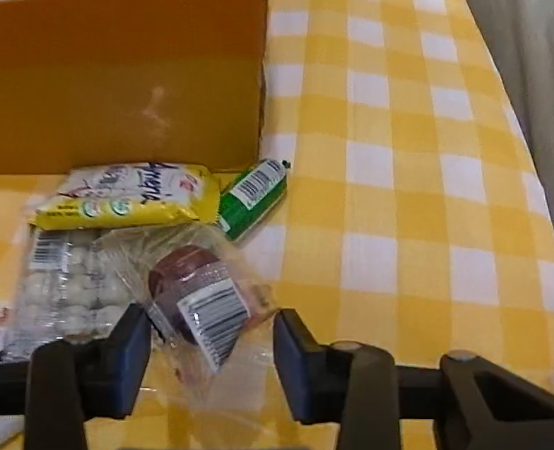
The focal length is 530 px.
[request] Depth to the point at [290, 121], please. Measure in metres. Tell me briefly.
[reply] Depth: 0.302 m.
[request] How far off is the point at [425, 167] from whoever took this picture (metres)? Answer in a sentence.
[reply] It's roughly 0.292 m from the lens.
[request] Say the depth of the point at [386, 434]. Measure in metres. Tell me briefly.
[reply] Maybe 0.069 m.
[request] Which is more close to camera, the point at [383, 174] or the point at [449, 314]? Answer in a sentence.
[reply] The point at [449, 314] is nearer.
